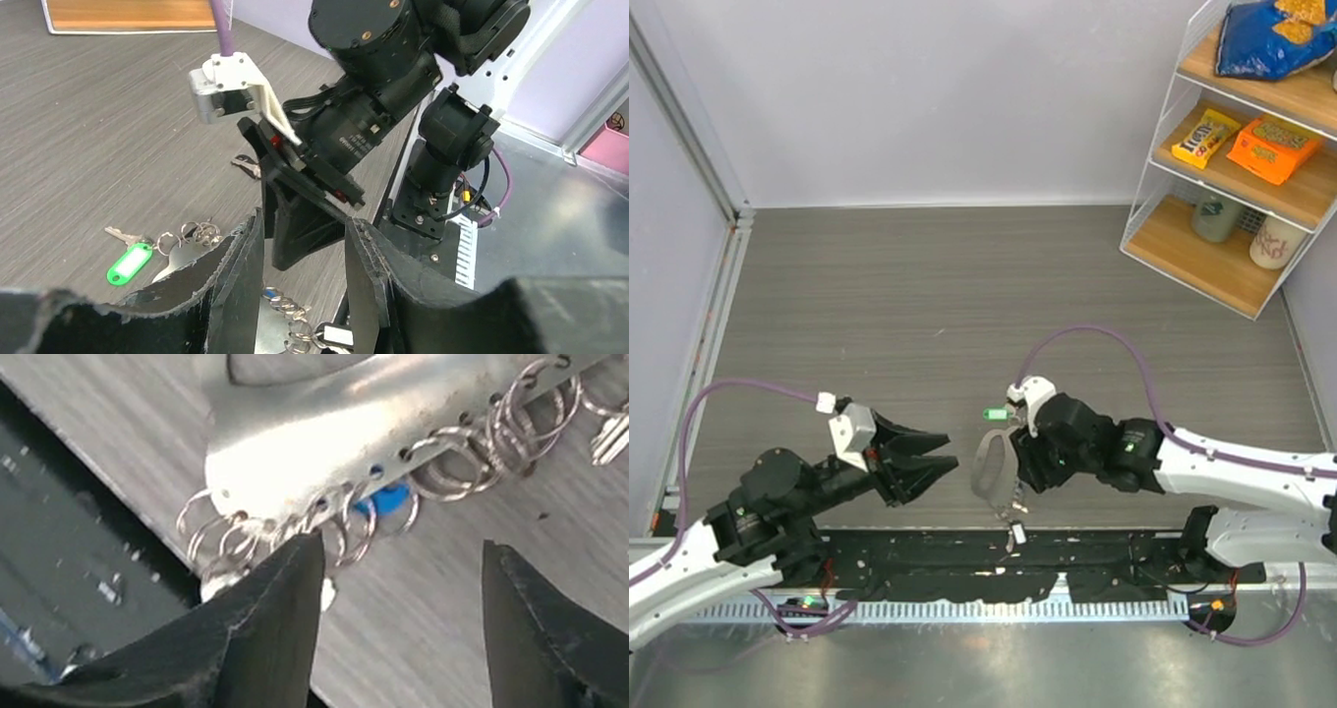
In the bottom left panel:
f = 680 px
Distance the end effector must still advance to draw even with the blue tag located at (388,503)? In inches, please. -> Around 1.7 in forward.
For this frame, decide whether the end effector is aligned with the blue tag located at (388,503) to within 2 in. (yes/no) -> yes
